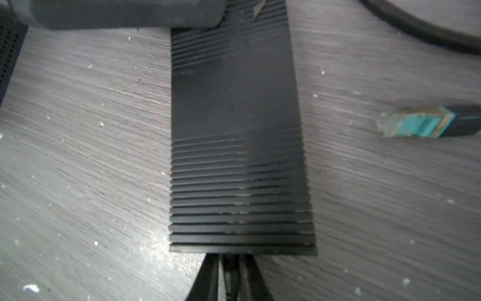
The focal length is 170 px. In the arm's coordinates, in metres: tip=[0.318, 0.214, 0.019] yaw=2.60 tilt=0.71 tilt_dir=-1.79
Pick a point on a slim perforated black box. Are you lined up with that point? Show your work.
Slim perforated black box: at (241, 204)
Going straight down, the gripper lands at: (231, 244)
Error right in the picture ≈ 0.012 m
Error up in the picture ≈ 0.023 m
Picture right, in the arm's axes = (cos(yaw), sin(yaw)) = (cos(2.60), sin(2.60)) = (-0.857, 0.516)
Picture up, in the arm's axes = (-sin(yaw), cos(yaw)) = (-0.516, -0.857)
Move = error right × picture right + error up × picture up = 0.012 × (-0.857, 0.516) + 0.023 × (-0.516, -0.857) = (-0.022, -0.014) m
Goal = tip + move = (0.318, 0.214) + (-0.022, -0.014) = (0.296, 0.200) m
Length of the move = √((-0.022)² + (-0.014)²) = 0.026 m
Lined up (within 0.02 m)? 0.026 ≥ 0.02, so no
